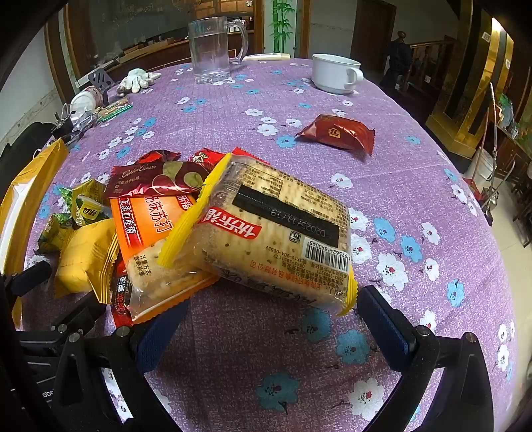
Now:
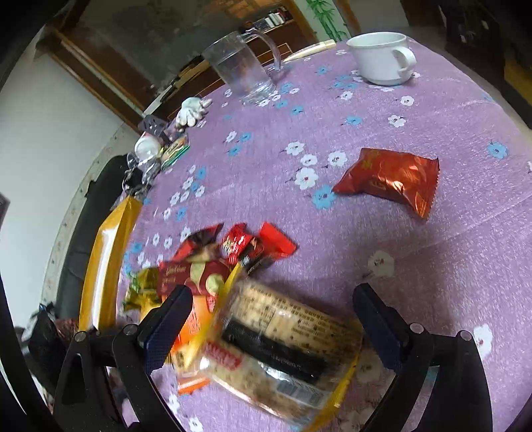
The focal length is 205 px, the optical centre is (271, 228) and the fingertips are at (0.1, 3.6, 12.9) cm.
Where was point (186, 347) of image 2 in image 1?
[151, 250]
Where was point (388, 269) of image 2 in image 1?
[347, 184]
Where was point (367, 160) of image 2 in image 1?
[328, 118]
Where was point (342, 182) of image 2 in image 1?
[304, 131]
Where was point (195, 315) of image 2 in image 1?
[164, 213]
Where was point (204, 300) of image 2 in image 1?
[174, 200]
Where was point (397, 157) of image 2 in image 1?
[349, 120]
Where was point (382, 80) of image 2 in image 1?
[329, 87]
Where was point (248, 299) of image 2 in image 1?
[255, 170]
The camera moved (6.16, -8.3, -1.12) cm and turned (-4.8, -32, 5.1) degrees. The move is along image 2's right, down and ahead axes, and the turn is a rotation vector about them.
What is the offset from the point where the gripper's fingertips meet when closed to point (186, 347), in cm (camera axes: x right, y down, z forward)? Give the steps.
In image 1: (151, 250)
Lens distortion: too large to triangulate
Depth ≈ 12.3 cm
Right of the camera ≈ -6.3 cm
Down from the camera ≈ 8.8 cm
Offset = (right, down, depth) - fingertips = (-6.3, 8.8, 12.3) - (0.1, 3.6, 12.9) = (-6.4, 5.2, -0.6) cm
Between the fingers? no
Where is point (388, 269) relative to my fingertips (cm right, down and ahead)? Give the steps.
In image 1: (347, 184)
Lens distortion: too large to triangulate
Depth ≈ 11.1 cm
Right of the camera ≈ 7.3 cm
Down from the camera ≈ 2.5 cm
Offset = (right, down, depth) - fingertips = (7.3, 2.5, 11.1) - (0.1, 3.6, 12.9) = (7.2, -1.1, -1.8) cm
Between the fingers? no
